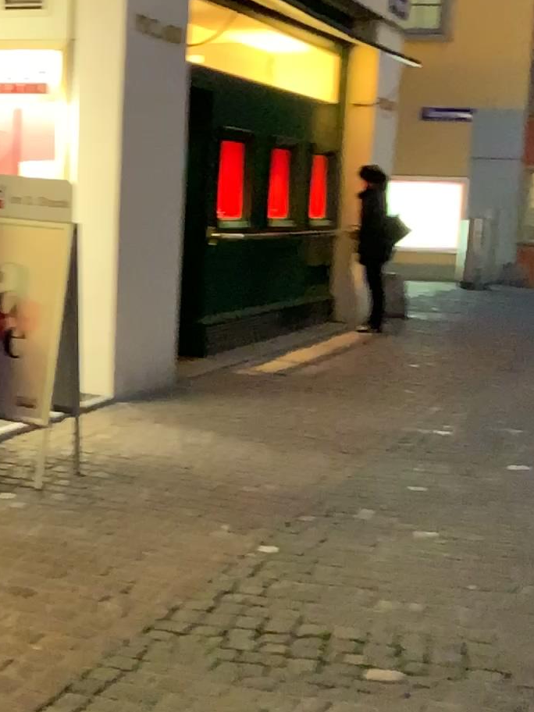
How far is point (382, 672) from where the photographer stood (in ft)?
11.3

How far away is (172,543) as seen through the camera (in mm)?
4575

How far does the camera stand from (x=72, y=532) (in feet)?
15.2

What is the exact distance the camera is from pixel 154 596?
4.01 metres

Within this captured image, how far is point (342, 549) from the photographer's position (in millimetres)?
4598
